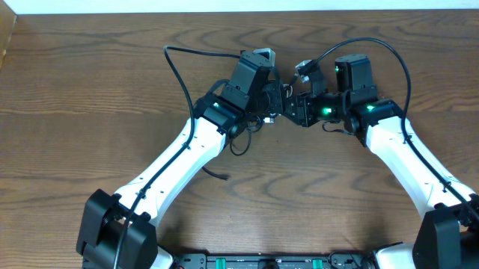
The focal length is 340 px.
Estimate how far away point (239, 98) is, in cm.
57.6
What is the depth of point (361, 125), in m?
0.58
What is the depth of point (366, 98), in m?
0.62
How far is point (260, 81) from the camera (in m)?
0.58
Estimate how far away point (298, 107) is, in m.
0.71
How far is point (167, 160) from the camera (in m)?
0.47
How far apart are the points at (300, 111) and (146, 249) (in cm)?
42.3
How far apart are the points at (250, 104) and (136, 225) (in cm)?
29.6
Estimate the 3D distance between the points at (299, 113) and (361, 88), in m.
0.14
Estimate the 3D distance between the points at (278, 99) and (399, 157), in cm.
25.5
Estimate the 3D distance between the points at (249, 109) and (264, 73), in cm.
7.3
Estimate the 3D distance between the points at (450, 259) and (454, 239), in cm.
2.8
